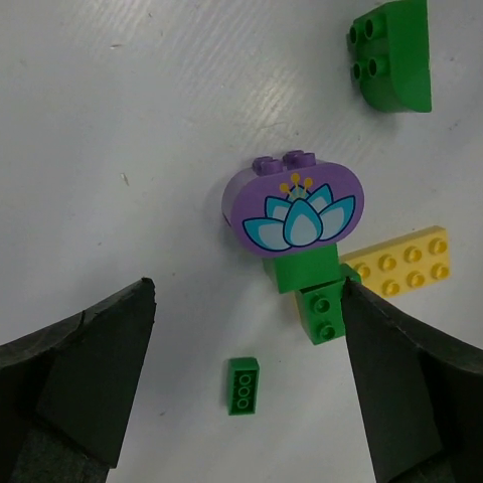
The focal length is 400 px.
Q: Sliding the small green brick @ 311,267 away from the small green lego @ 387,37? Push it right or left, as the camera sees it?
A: left
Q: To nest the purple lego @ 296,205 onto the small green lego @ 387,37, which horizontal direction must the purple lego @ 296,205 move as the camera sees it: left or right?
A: right
